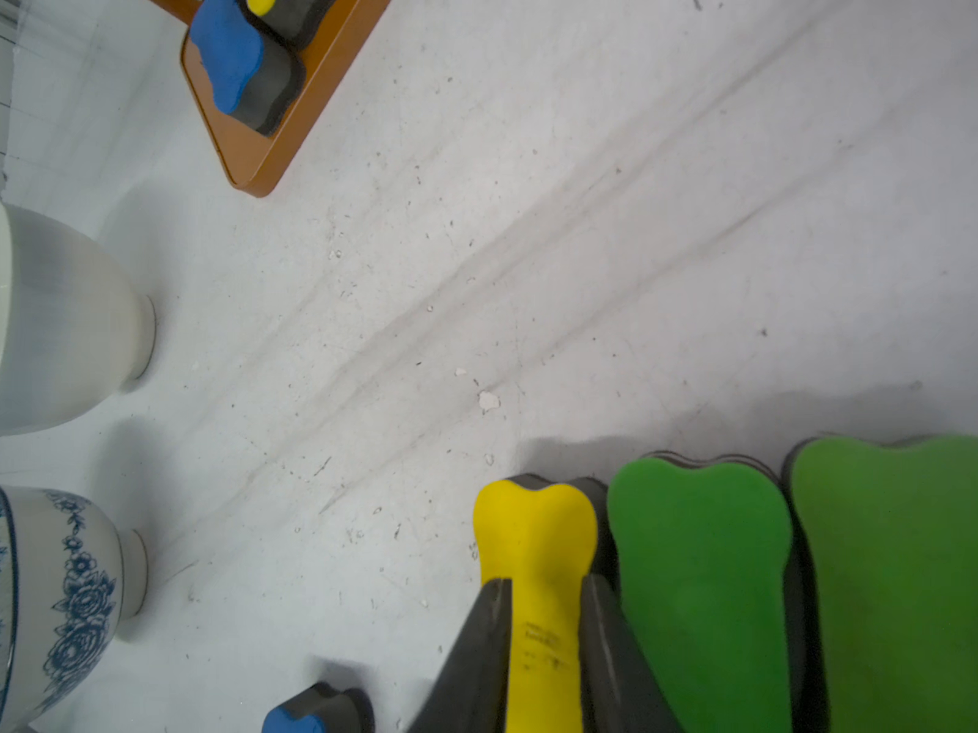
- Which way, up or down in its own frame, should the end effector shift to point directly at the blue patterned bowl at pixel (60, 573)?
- Down
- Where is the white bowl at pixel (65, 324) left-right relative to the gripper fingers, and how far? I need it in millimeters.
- Left: 247 mm
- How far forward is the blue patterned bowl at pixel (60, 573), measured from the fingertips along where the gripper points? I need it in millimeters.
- 70 mm
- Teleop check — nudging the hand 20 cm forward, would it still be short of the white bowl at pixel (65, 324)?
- No
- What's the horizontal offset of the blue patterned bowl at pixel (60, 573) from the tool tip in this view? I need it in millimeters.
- Left: 233 mm
